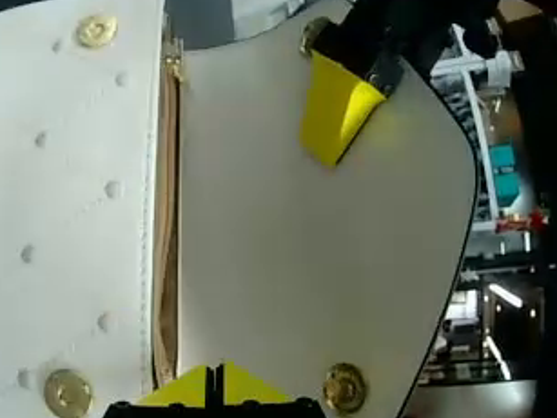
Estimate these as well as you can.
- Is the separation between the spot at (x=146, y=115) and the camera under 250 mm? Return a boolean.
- True
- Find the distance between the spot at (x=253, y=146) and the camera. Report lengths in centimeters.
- 17.1 cm.
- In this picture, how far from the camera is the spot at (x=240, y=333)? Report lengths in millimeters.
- 156 mm.
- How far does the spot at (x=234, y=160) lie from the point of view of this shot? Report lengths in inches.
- 6.8 in.
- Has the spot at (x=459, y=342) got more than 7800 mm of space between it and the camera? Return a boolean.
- False
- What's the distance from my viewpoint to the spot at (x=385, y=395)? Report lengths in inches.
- 4.8 in.
